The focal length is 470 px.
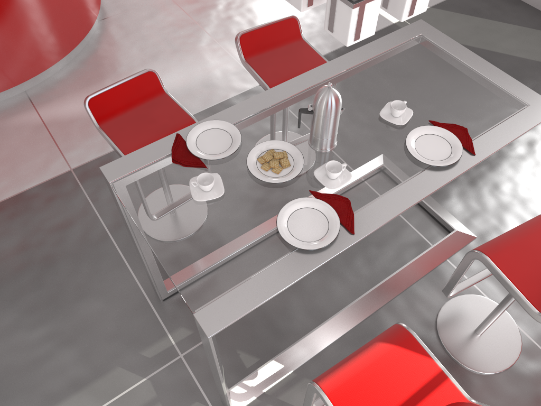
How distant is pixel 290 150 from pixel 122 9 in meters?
3.16

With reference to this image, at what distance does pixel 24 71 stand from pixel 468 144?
308 centimetres

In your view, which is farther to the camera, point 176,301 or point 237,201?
point 176,301

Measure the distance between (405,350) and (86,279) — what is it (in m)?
1.78

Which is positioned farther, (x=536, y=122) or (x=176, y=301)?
(x=176, y=301)

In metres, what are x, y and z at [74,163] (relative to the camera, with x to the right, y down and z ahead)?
(-1.29, -0.26, 3.09)

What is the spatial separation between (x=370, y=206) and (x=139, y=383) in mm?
1436

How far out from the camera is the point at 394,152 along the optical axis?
1797 millimetres

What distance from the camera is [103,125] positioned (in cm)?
225

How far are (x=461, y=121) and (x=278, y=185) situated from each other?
2.68 ft

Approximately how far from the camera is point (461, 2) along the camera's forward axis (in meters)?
4.25

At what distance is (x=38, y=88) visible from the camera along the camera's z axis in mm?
3540

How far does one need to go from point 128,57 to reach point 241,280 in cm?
289

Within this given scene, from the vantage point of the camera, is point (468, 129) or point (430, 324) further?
point (430, 324)

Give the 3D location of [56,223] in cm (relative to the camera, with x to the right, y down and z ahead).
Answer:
(-128, 12, 281)

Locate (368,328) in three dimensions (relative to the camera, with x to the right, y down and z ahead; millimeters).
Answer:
(506, 645, 2420)

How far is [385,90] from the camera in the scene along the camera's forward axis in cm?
201

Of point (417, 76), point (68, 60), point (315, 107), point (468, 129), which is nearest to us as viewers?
point (315, 107)

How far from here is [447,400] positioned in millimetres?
1505

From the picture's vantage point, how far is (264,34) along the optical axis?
101 inches

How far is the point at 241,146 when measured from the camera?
181 centimetres

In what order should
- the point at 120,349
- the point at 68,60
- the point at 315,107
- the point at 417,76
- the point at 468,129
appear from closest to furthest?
the point at 315,107, the point at 468,129, the point at 417,76, the point at 120,349, the point at 68,60

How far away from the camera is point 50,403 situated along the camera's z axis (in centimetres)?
220
